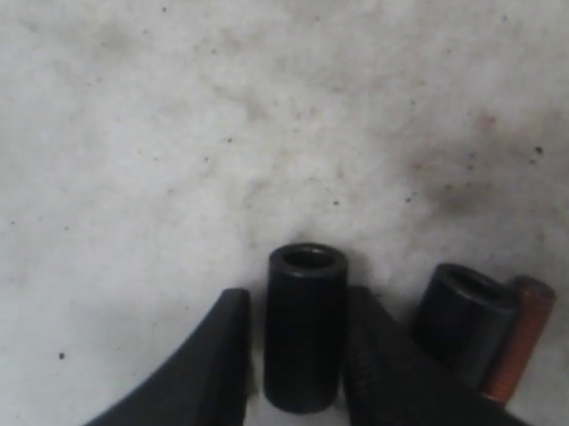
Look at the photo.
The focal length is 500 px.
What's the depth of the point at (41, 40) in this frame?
0.113 m
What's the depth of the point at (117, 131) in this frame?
0.117 m
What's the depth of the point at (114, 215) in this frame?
0.124 m
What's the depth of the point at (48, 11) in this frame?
0.111 m
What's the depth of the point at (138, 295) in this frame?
0.129 m
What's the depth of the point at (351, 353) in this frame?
0.107 m
